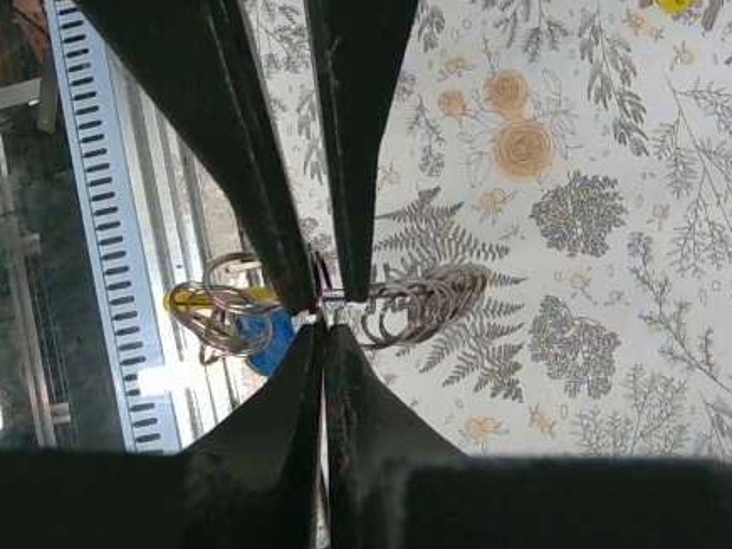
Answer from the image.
Pixel (533, 526) has a depth from the camera of 0.03 metres.
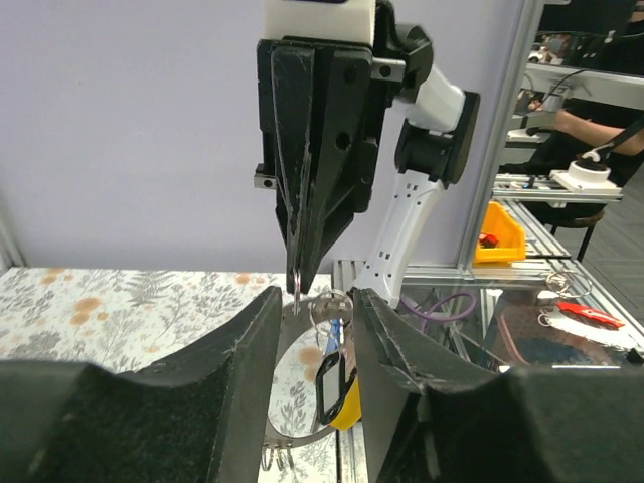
Pixel (96, 280) has a depth from the camera of 0.83 metres.
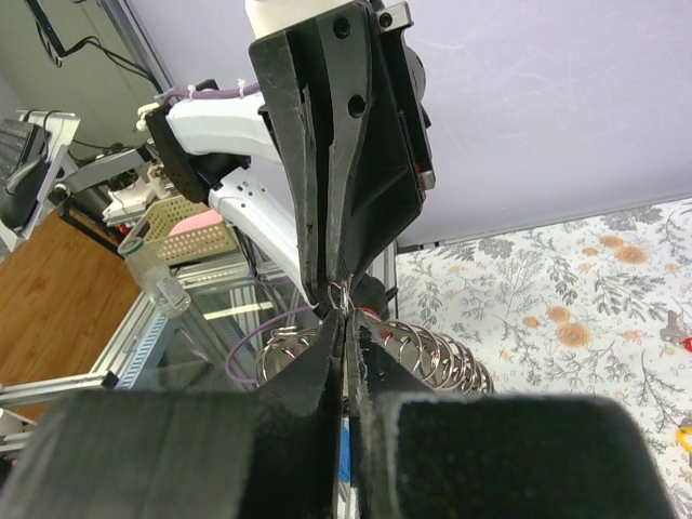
Pixel (242, 385) has a depth from the camera of 0.65 metres.
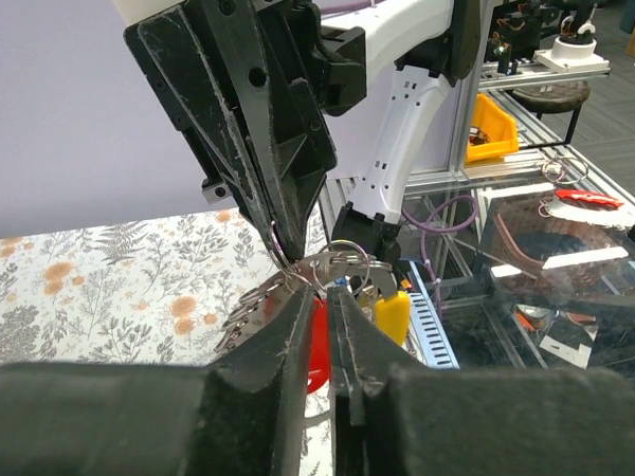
Pixel (361, 373) has a depth from the camera of 0.07 metres.
